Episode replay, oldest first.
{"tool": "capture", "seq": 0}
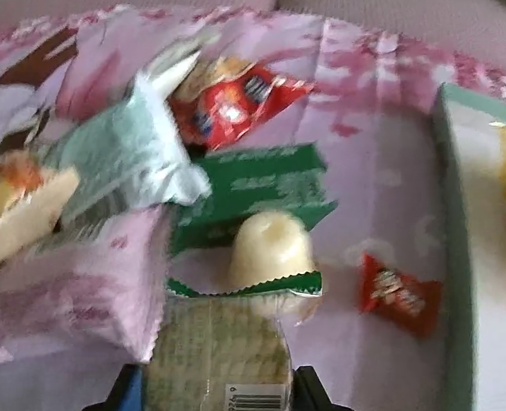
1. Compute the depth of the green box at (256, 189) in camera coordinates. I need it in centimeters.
16.7 cm.
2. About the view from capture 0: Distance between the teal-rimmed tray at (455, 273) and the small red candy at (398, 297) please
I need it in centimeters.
3.6 cm.
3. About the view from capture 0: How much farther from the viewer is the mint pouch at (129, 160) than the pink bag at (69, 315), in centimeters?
4.0 cm.
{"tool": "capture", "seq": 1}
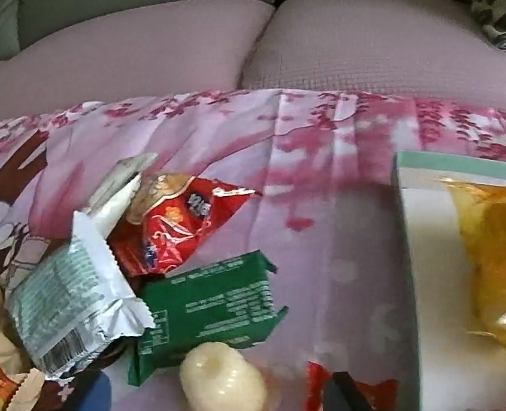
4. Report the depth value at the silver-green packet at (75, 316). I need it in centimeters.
14.7 cm.
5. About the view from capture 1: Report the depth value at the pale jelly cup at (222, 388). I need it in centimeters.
13.1 cm.
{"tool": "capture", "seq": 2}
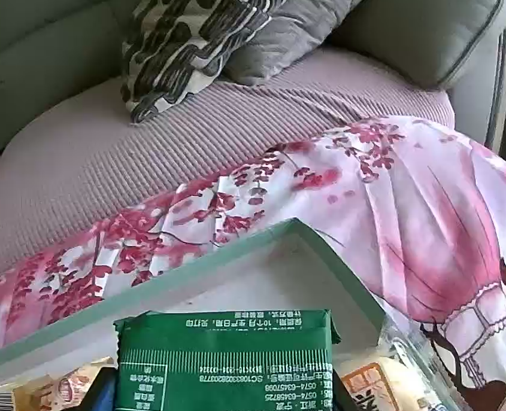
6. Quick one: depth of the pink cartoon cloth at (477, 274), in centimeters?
21.9 cm.
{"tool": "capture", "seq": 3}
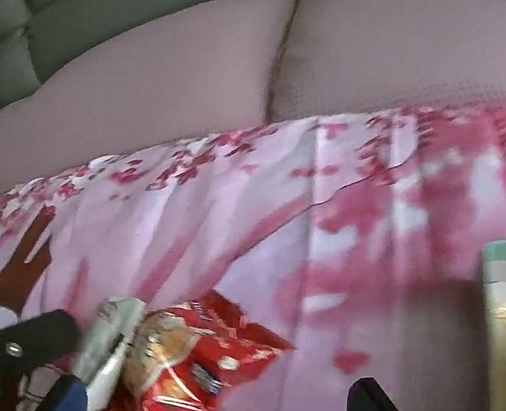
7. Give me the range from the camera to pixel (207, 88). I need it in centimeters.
43.0 cm.
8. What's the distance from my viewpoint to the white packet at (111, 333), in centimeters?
13.7 cm.
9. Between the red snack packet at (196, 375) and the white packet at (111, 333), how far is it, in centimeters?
4.0 cm.
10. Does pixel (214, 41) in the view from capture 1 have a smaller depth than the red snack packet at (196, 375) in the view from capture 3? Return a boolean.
False
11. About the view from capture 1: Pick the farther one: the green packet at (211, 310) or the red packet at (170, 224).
The red packet.
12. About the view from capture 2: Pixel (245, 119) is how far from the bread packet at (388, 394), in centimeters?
37.3 cm.
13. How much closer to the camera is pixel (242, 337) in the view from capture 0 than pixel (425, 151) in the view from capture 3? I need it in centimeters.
11.2 cm.
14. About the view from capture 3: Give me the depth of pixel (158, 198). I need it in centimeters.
27.0 cm.
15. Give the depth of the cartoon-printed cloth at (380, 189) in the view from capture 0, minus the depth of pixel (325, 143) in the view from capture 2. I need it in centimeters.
-17.7 cm.
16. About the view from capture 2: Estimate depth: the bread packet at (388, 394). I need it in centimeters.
12.5 cm.
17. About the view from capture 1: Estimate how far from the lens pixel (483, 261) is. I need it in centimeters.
15.3 cm.
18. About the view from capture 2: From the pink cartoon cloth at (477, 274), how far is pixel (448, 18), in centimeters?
42.7 cm.
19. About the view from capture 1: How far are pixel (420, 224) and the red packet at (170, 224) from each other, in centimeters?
15.1 cm.
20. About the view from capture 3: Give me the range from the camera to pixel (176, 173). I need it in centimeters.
28.5 cm.
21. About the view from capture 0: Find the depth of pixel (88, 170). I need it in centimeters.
15.2 cm.
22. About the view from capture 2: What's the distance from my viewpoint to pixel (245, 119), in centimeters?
44.6 cm.
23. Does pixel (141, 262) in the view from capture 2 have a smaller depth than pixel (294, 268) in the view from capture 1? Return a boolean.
False
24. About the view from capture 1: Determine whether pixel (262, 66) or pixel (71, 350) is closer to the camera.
Pixel (71, 350).
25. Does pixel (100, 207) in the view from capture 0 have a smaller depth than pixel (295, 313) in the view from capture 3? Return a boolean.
True
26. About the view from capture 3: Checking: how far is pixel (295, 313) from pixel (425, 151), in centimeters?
13.5 cm.
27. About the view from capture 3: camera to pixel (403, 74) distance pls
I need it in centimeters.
29.7 cm.
